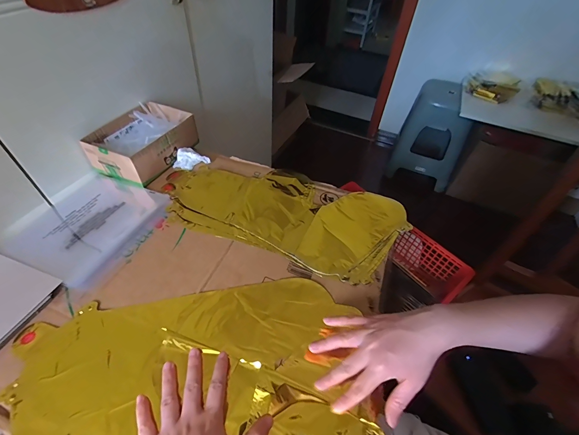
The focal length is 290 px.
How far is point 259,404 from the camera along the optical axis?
1.072 ft

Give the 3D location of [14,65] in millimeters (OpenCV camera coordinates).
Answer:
(-496, -274, 516)

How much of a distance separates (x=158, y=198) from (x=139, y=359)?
291 millimetres

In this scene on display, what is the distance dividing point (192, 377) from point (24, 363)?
20.5cm

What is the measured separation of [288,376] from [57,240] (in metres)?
0.416

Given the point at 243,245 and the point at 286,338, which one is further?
the point at 243,245

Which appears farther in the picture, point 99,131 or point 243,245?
point 99,131

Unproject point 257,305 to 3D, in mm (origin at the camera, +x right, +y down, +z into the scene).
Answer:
(-45, 124, 404)

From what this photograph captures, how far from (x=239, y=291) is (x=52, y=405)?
0.767 ft

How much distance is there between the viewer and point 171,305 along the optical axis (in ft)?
1.286

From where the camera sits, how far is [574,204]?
6.759 ft

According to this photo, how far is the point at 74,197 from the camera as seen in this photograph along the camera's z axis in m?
0.544

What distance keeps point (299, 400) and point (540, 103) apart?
2.187 meters

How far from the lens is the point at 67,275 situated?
1.359 feet

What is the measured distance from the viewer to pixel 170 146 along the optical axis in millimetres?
582

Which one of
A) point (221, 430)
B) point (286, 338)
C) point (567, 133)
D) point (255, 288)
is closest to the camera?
point (221, 430)

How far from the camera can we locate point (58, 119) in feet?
1.876

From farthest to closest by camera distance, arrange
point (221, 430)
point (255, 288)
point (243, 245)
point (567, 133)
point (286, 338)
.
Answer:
1. point (567, 133)
2. point (243, 245)
3. point (255, 288)
4. point (286, 338)
5. point (221, 430)

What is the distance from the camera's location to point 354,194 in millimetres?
564

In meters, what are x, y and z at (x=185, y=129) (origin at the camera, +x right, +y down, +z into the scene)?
(-0.220, -0.185, 0.605)

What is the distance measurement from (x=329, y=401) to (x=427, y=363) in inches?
4.61

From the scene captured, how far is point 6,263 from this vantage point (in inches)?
16.80

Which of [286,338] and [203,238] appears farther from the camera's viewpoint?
[203,238]
